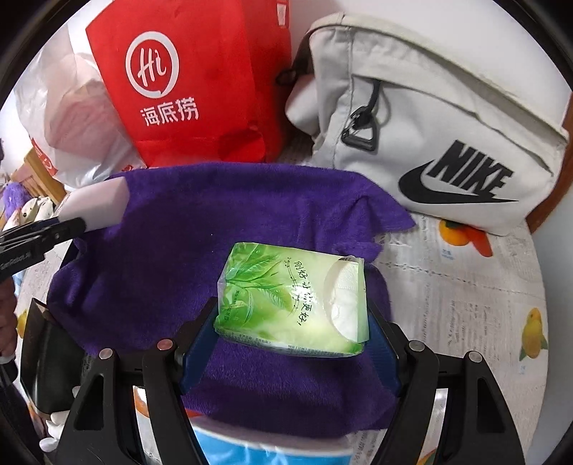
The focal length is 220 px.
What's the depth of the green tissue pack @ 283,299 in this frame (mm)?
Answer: ~103 mm
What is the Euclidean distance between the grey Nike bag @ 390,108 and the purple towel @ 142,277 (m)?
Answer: ~0.270 m
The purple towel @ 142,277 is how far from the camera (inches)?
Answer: ~7.1 in
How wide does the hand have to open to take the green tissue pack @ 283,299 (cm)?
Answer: ~5.3 cm
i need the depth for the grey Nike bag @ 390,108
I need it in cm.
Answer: ~14.0 cm
